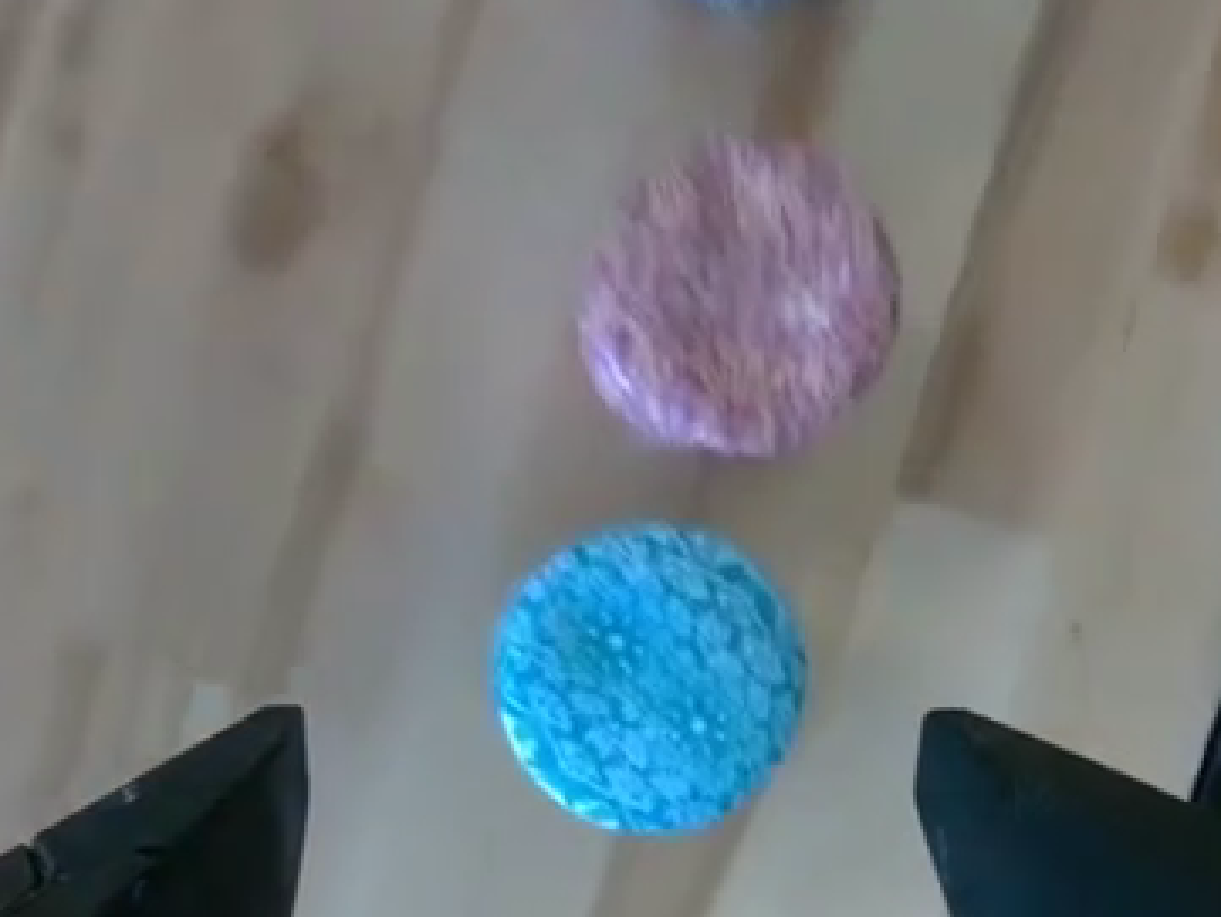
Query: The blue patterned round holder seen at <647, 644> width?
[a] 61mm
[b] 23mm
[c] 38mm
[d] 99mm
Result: a
